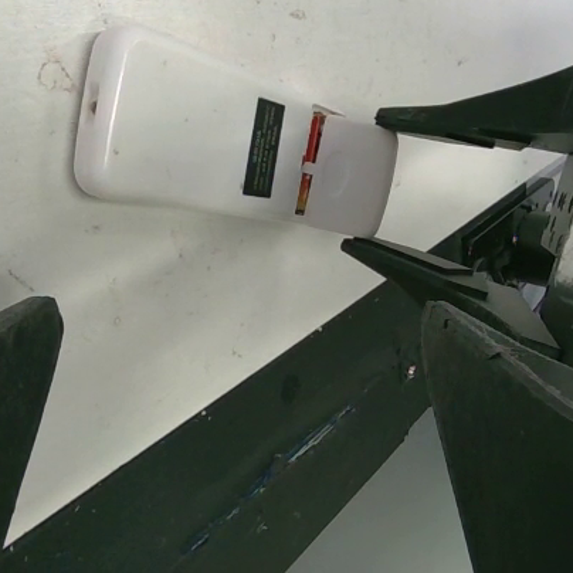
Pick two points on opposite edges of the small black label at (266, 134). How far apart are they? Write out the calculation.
Actual span ≈ 3.7 cm
Opposite edges: (255, 196), (272, 101)
Span in pixels = √((272 - 255)² + (196 - 101)²) = 97 px
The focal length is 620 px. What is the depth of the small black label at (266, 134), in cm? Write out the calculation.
Depth = focal length × actual span / span in pixels = 620 × 3.7 / 97 = 23.6 cm
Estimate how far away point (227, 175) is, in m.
0.226
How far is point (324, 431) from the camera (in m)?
0.346
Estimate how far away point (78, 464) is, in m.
0.219
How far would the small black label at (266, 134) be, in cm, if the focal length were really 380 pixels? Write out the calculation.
Depth = focal length × actual span / span in pixels = 380 × 3.7 / 97 = 14.5 cm
